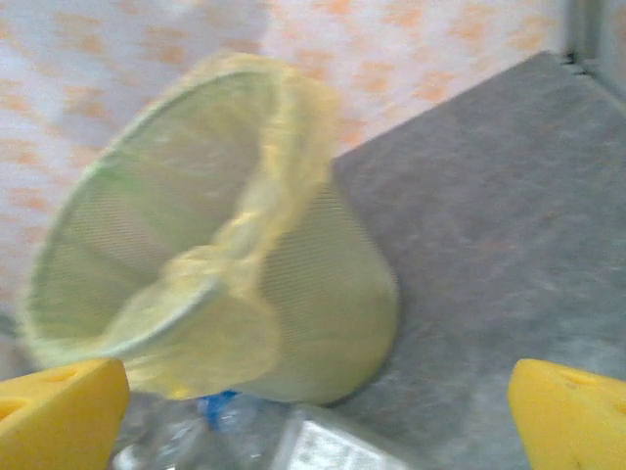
Question: In this wrist-cam shot, is the white-labelled bottle near (342, 446) on the left or the right side of the fingers?
Answer: right

Question: In the wrist cam, what up/down offset separates the end effector's pointing axis from the white-labelled bottle near (342, 446)? [inches] Round it.
Answer: down: 10 inches

Question: distance from camera to the white-labelled bottle near (342, 446)? [inches] Round it.
Answer: 14 inches

